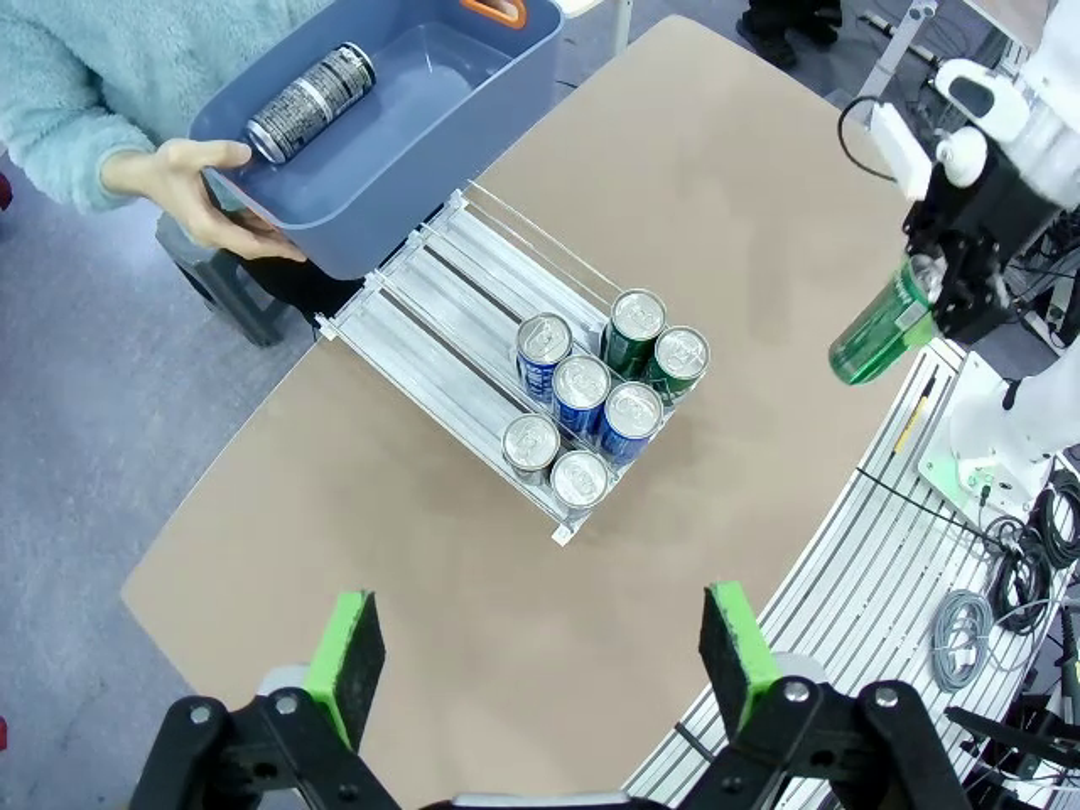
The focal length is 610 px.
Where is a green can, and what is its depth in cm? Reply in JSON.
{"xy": [638, 316], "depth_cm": 54.8}
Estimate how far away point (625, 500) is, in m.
0.65
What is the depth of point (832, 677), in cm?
72.3
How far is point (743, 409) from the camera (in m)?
0.67
